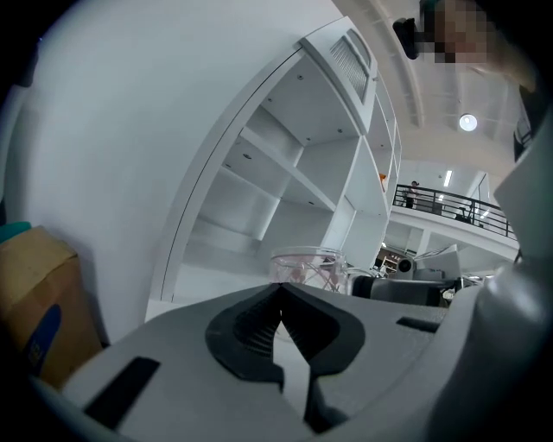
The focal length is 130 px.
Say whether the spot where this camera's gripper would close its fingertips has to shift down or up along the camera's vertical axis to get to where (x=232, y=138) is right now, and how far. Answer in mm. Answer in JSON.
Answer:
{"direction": "up", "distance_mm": 152}

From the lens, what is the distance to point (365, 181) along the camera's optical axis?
525mm

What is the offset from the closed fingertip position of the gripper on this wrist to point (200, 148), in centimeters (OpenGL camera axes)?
(-9.4, 13.2, -1.2)

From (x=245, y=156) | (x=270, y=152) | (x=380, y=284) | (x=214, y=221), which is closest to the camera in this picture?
(x=380, y=284)

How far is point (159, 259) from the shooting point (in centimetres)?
12.3

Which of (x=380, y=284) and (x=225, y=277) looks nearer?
(x=380, y=284)

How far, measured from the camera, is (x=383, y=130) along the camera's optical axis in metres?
0.493

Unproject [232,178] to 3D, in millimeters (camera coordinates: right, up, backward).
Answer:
(-144, 130, -385)

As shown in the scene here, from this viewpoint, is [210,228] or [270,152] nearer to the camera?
[270,152]

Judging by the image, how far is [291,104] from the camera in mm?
298

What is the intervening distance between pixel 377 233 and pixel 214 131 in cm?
100.6

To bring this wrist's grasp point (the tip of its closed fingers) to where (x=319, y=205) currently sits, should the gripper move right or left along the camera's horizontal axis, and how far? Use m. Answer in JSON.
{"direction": "right", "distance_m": 0.089}

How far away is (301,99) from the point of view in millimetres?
272

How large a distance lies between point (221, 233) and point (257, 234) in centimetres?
13.6

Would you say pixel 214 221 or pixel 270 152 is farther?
pixel 214 221

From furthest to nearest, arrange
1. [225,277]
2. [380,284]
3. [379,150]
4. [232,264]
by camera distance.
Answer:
[379,150]
[232,264]
[225,277]
[380,284]

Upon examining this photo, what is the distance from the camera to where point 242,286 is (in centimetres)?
26.2

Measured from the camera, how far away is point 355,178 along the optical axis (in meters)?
0.541

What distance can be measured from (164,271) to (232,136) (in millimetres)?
189

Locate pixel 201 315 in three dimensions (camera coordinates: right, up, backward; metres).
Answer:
(-0.040, -0.050, -0.053)

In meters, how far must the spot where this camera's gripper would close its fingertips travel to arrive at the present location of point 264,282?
0.237

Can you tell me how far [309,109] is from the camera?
0.293 meters

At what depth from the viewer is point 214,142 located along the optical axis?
128mm

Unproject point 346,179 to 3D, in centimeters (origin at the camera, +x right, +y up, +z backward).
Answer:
(17.2, 10.1, -30.1)

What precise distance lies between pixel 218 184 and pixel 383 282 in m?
0.417

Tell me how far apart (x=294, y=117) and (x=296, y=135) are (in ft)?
0.267

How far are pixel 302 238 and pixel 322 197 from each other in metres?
0.130
